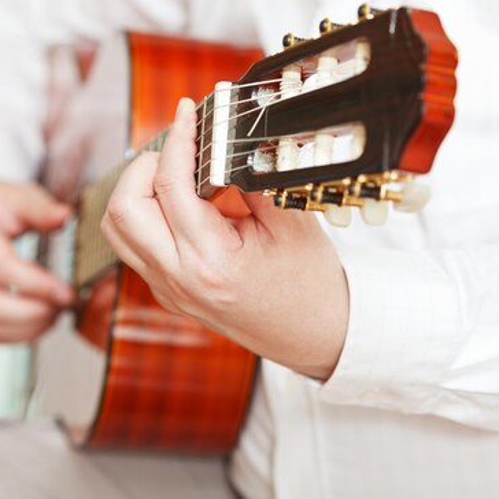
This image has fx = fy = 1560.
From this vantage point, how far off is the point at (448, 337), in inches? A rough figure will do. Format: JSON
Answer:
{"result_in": 42}
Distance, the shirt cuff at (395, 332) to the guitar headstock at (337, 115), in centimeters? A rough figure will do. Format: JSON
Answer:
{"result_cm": 23}
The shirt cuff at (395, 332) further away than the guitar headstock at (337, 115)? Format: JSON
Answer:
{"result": true}
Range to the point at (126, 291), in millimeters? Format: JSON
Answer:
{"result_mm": 1321}
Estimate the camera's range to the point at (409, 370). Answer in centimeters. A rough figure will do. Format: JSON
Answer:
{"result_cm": 106}
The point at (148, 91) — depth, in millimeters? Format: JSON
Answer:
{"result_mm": 1390}
